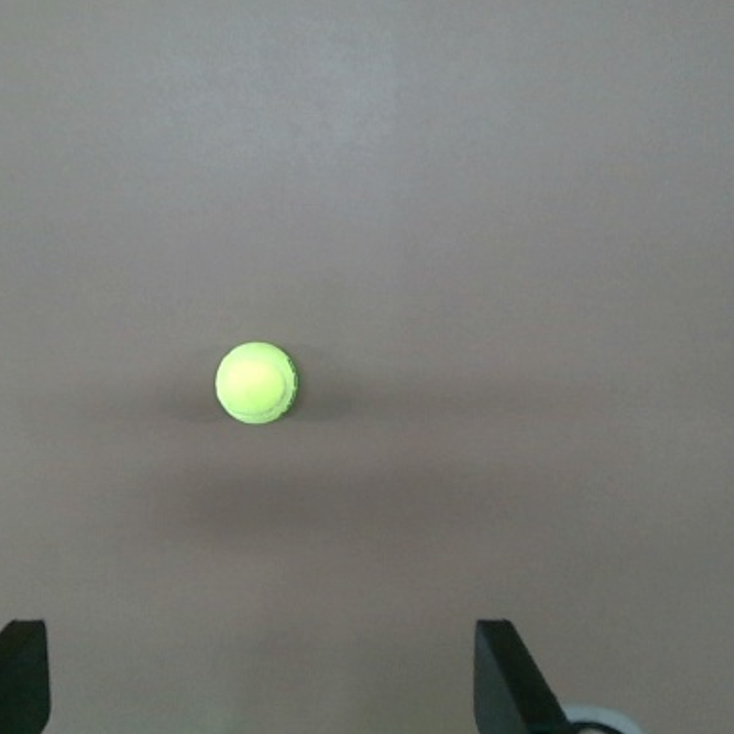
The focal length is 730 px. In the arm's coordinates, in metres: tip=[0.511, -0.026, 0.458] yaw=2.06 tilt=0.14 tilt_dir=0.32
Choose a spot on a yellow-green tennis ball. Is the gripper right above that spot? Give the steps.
Yellow-green tennis ball: at (255, 377)
Spot straight below the gripper: (309, 309)
Error right in the image ≈ -0.042 m
Error up in the image ≈ -0.045 m
Image right, in the arm's axes = (cos(yaw), sin(yaw)) = (cos(2.06), sin(2.06)) = (-0.470, 0.883)
Image up, in the arm's axes = (-sin(yaw), cos(yaw)) = (-0.883, -0.470)
Move = error right × image right + error up × image up = -0.042 × (-0.470, 0.883) + (-0.045) × (-0.883, -0.470) = (0.059, -0.016) m
Goal = tip + move = (0.511, -0.026) + (0.059, -0.016) = (0.570, -0.042) m
Length of the move = √(0.059² + (-0.016)²) = 0.061 m
Lined up (within 0.02 m)? 0.061 ≥ 0.02, so no
